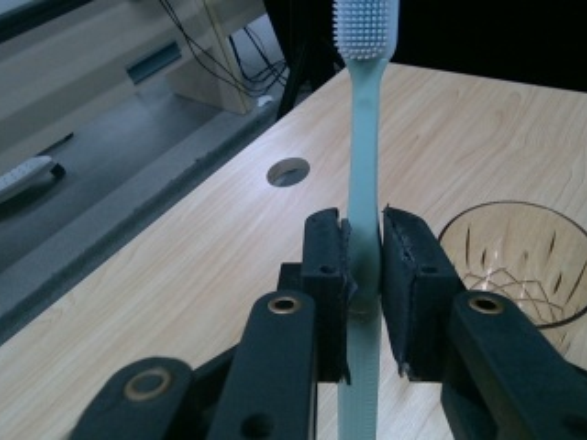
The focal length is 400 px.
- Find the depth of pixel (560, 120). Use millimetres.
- 386 mm.
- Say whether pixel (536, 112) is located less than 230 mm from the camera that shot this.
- No.
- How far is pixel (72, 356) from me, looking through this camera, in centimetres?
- 34.7 cm.
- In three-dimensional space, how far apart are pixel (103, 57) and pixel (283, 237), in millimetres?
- 1181 mm.
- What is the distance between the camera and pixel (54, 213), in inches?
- 60.5 in.
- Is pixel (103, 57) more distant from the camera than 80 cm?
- Yes.
